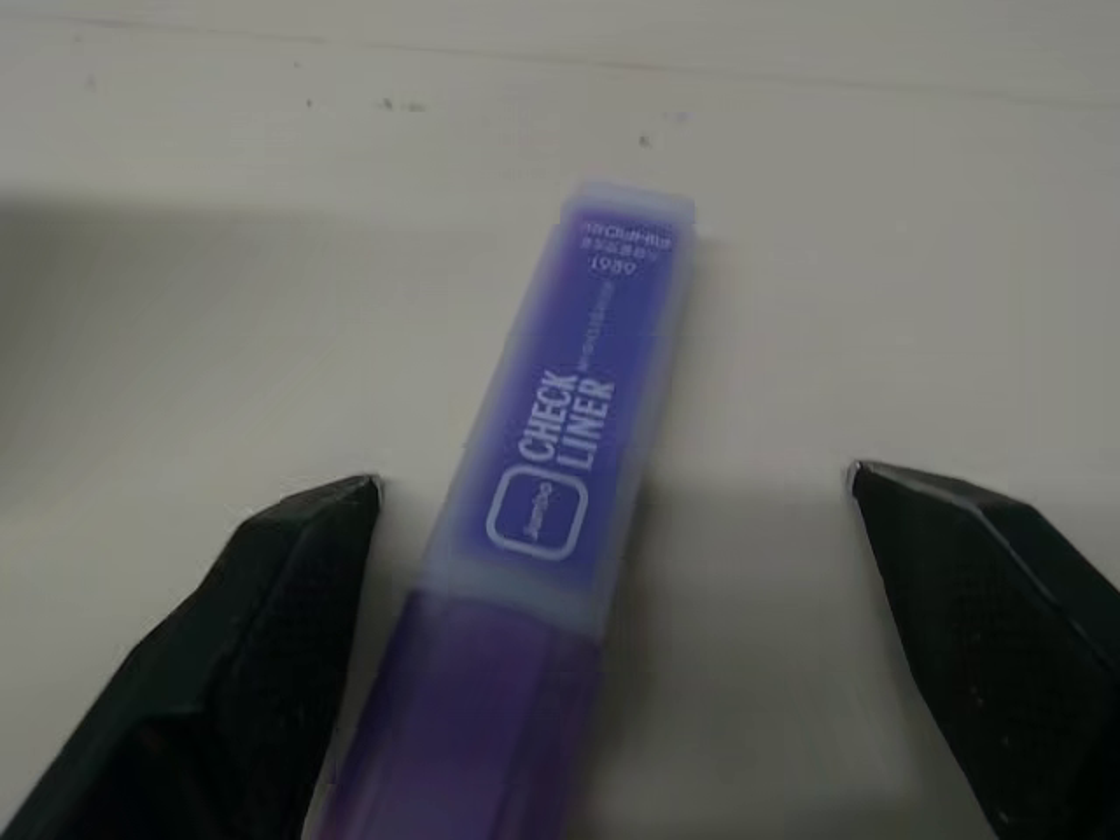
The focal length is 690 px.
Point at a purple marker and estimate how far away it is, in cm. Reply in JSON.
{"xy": [468, 734], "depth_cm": 7.6}
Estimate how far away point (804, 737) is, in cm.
8.7
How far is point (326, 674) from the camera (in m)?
0.08
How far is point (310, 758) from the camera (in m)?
0.07
